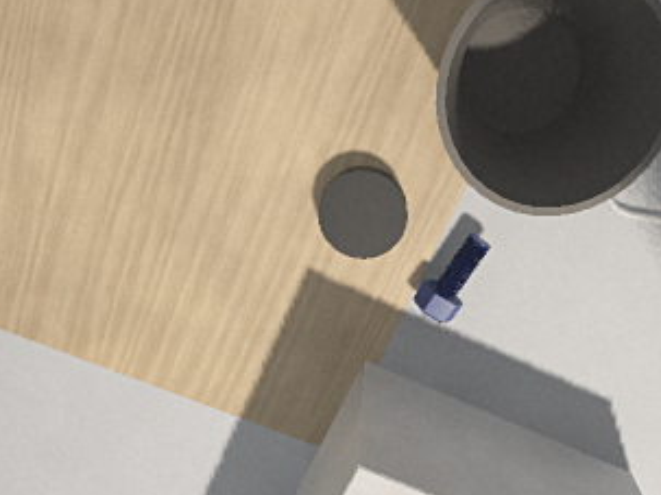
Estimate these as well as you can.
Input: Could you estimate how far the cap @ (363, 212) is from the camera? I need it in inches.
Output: 12.8 in
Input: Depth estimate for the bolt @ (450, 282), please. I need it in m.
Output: 0.328 m
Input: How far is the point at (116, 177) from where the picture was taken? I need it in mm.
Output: 340 mm
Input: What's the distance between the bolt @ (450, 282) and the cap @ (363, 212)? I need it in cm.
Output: 5.0 cm
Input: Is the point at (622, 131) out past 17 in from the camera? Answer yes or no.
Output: no
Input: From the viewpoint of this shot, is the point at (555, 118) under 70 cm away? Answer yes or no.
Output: yes
